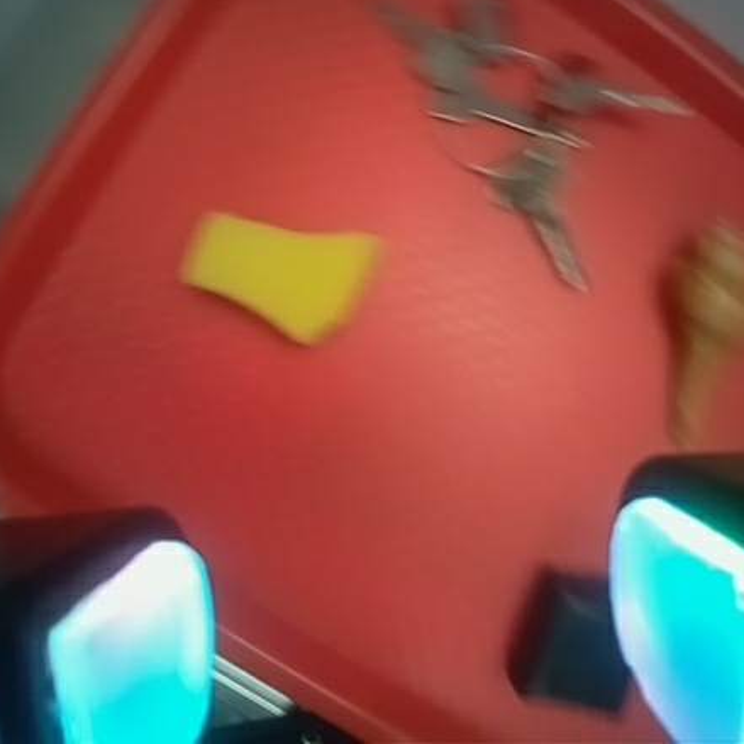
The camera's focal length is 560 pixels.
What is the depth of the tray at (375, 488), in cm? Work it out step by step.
Real size: about 29.7 cm
Opposite edges: (238, 663), (674, 15)
Size in pixels = sqrt((674 - 238)^2 + (663 - 15)^2) = 781 px
Distance from the camera = focal length * real size / size in pixels = 560 * 29.7 / 781 = 21.3 cm
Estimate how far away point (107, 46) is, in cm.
20.7
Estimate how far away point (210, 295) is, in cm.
20.7
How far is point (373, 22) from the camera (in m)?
0.210
